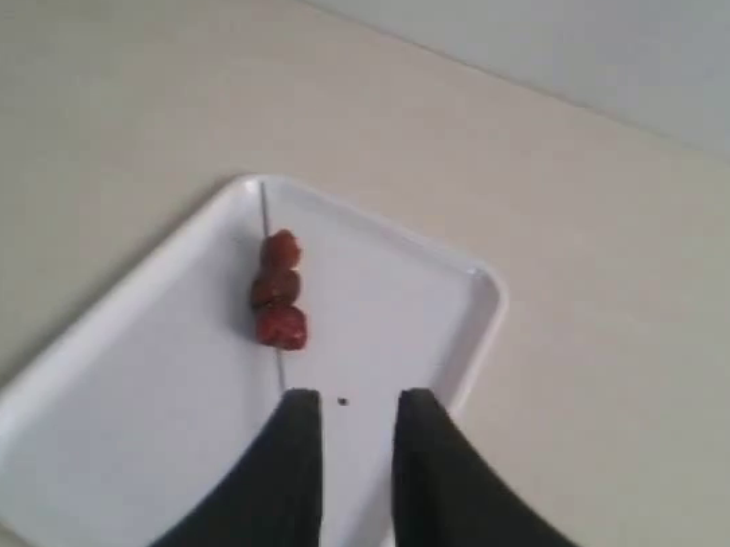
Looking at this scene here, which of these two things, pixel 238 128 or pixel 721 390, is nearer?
pixel 721 390

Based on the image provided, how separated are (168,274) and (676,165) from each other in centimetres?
39.1

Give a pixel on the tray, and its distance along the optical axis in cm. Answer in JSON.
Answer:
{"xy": [104, 387], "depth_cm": 33.1}

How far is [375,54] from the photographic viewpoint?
1.900 ft

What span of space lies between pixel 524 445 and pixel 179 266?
0.214 m

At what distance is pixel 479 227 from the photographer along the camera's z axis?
447mm

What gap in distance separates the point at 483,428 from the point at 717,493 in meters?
0.118

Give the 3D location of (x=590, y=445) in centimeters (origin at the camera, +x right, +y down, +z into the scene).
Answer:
(11.6, 8.8, 34.8)

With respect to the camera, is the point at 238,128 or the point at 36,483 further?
the point at 238,128

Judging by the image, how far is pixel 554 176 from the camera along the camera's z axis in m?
0.494

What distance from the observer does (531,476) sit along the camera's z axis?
13.07 inches

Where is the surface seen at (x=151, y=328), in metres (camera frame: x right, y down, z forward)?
(-0.115, 0.030, 0.357)

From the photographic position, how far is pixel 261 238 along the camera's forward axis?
41.1 cm

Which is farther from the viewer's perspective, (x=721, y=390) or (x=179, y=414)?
(x=721, y=390)

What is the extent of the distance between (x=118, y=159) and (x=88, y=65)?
11.9 cm

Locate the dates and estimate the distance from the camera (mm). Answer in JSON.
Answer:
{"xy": [278, 305], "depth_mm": 353}

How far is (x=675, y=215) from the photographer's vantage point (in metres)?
0.479

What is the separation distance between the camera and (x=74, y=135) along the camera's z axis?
45.8 centimetres

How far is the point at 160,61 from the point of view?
53.0cm
